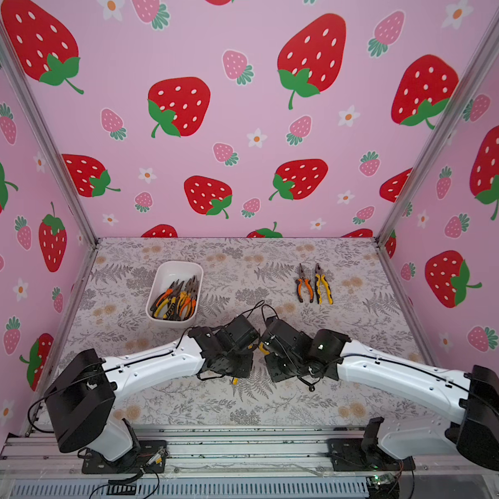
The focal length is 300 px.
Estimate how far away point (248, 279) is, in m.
1.11
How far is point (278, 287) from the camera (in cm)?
109.0
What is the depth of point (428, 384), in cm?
45.4
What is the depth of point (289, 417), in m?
0.82
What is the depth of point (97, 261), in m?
1.17
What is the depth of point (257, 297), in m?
1.06
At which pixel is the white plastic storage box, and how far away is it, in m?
(166, 273), 1.079 m
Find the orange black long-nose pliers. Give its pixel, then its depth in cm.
(302, 279), 109.4 cm
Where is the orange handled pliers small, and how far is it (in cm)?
(190, 297), 101.8 cm
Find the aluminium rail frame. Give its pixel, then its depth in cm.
(268, 463), 74.6 cm
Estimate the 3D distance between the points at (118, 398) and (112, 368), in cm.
4.5
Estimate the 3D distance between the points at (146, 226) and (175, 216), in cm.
13.0
